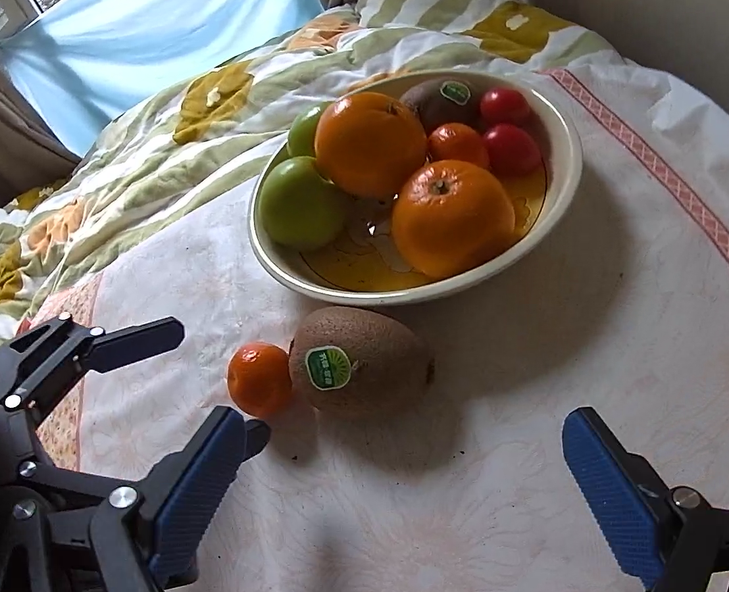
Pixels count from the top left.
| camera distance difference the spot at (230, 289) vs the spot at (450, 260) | 0.089 m. |
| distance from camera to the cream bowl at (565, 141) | 0.189 m. |
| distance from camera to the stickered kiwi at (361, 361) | 0.158 m. |
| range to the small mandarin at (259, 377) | 0.182 m. |
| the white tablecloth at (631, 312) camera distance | 0.162 m. |
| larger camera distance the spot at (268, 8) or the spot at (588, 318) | The spot at (268, 8). |
